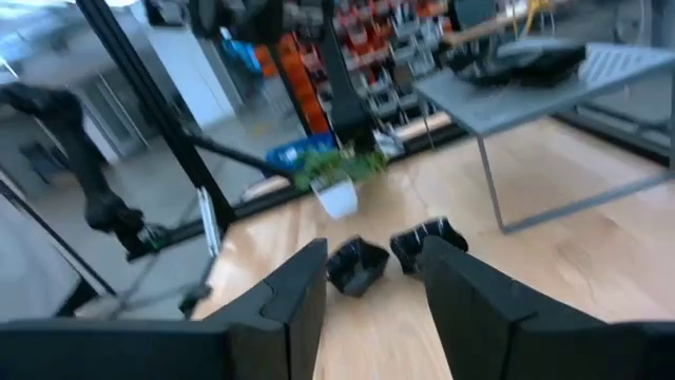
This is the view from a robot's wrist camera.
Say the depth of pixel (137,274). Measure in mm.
The camera is 2502 millimetres from pixel (137,274).
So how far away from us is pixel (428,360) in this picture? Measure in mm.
Roughly 336 millimetres from the viewpoint.
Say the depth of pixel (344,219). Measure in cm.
I'd say 62.0 centimetres.
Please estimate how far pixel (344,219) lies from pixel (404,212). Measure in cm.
approx 11.3 centimetres
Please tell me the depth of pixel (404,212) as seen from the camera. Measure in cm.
The depth is 56.6 centimetres.
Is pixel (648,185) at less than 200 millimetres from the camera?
No.
